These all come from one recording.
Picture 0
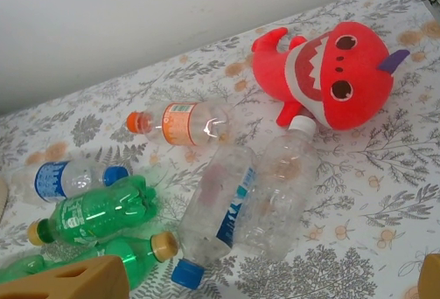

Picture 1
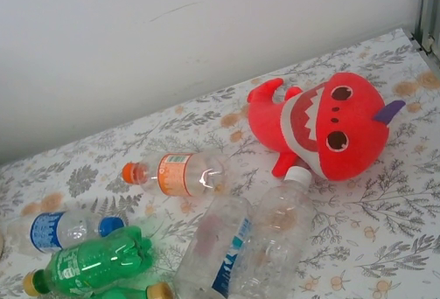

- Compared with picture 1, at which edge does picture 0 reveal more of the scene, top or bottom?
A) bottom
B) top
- A) bottom
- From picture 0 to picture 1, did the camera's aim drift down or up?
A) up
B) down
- A) up
